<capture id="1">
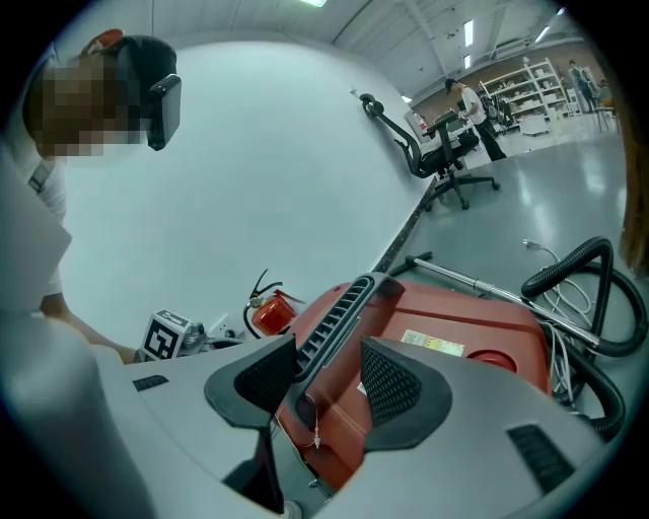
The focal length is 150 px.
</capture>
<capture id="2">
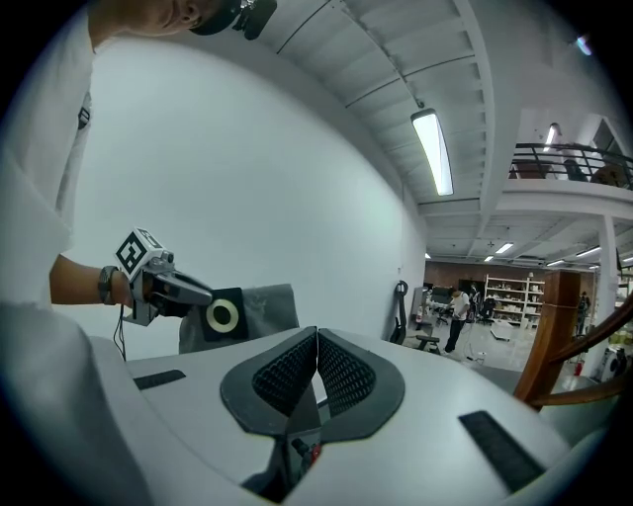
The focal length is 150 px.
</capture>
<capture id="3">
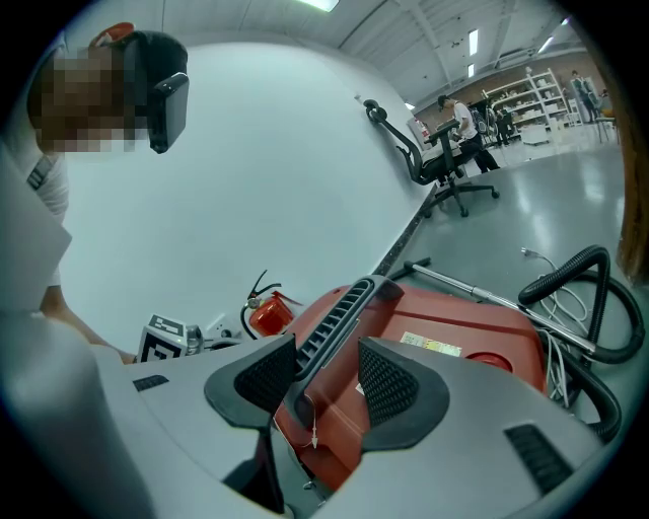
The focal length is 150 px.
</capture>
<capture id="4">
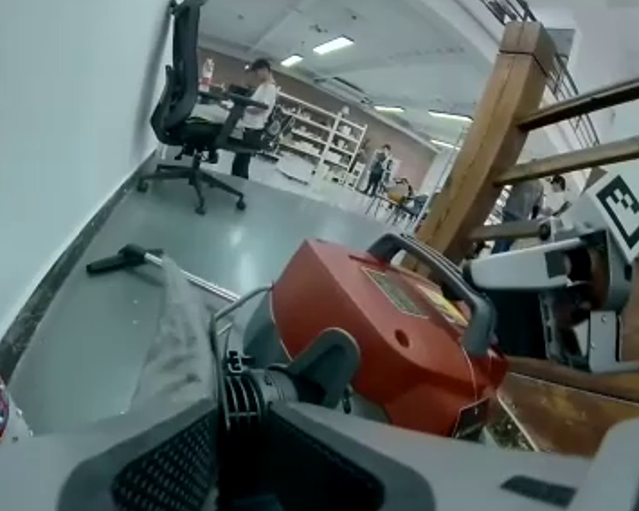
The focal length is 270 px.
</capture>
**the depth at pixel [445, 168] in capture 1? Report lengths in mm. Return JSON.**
{"value_mm": 970}

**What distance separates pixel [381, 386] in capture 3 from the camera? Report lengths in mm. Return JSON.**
{"value_mm": 73}

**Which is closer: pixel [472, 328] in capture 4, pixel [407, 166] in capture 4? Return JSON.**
{"value": "pixel [472, 328] in capture 4"}

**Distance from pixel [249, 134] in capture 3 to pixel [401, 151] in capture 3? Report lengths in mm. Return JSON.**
{"value_mm": 1166}

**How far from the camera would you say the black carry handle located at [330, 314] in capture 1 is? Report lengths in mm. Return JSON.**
{"value_mm": 115}

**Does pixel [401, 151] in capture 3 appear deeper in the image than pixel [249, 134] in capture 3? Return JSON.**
{"value": true}

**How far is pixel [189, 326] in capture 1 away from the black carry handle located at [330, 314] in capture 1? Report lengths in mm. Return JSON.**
{"value_mm": 260}

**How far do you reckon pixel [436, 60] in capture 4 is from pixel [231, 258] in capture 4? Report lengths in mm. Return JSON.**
{"value_mm": 4571}

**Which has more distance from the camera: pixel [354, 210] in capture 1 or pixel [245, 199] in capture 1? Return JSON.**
{"value": "pixel [354, 210] in capture 1"}

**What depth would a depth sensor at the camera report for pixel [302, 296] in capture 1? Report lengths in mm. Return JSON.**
{"value_mm": 620}

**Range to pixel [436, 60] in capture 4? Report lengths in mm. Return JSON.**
{"value_mm": 3732}

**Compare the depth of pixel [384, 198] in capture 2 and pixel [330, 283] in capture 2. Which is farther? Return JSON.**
{"value": "pixel [384, 198] in capture 2"}

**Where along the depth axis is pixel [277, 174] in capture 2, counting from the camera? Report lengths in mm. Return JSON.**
{"value_mm": 644}

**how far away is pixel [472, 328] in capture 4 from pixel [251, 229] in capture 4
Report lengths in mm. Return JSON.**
{"value_mm": 1332}

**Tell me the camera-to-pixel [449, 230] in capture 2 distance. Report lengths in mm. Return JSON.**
{"value_mm": 3134}

